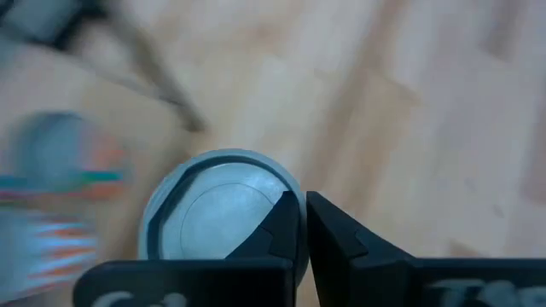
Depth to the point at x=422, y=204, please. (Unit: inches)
10.8 in
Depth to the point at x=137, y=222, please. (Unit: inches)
11.0 in
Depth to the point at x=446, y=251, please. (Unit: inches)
10.4 in
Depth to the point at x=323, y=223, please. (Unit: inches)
3.0 in
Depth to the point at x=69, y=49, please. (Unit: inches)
13.0 in
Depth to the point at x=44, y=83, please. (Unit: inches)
10.6 in
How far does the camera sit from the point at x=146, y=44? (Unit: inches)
13.0 in
